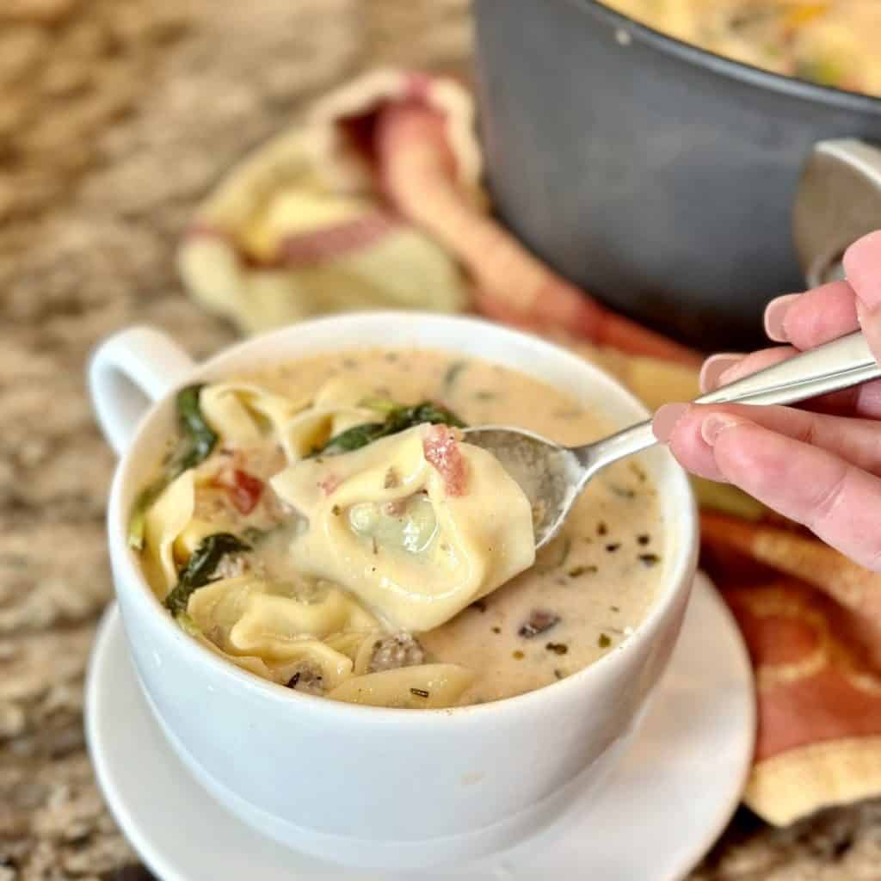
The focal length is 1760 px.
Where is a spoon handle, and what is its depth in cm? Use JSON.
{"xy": [803, 375], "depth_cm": 33.0}
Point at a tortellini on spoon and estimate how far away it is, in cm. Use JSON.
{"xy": [410, 525], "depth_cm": 35.3}
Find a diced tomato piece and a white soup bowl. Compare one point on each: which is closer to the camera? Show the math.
Diced tomato piece: at (446, 458), depth ≈ 34.7 cm
White soup bowl: at (349, 743), depth ≈ 31.2 cm
Comparison: 31.2 < 34.7
Closer: white soup bowl
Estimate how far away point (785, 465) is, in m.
0.306
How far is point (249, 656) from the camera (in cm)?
33.4
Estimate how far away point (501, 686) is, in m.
0.333
